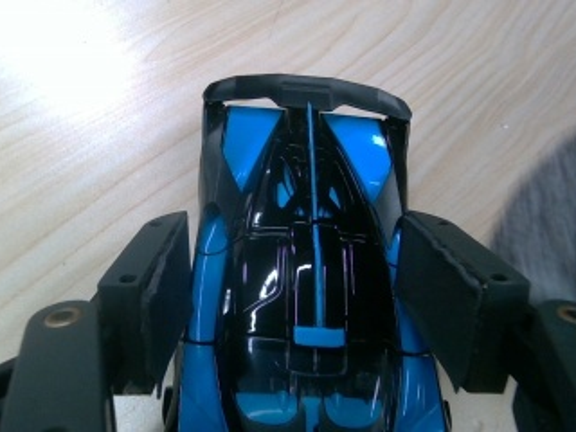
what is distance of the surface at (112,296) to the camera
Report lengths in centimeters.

roughly 6.4 cm

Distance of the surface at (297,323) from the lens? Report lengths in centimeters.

roughly 7.9 cm

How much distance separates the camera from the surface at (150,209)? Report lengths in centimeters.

roughly 13.7 cm

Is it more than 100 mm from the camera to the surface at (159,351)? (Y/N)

N

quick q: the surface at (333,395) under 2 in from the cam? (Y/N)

N

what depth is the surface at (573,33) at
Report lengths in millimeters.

roughly 234 mm

